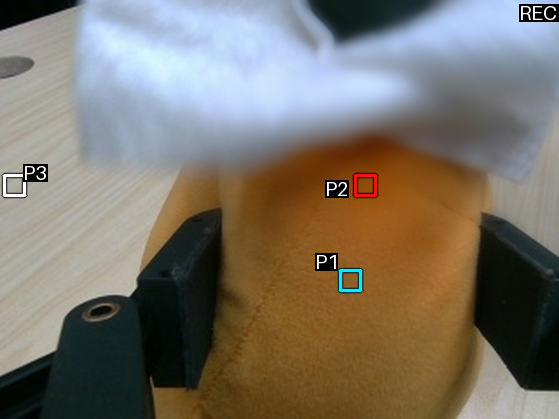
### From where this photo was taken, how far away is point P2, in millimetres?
Somewhere near 72 mm.

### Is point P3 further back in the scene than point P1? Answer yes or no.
Yes.

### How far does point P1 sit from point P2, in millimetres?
About 18 mm apart.

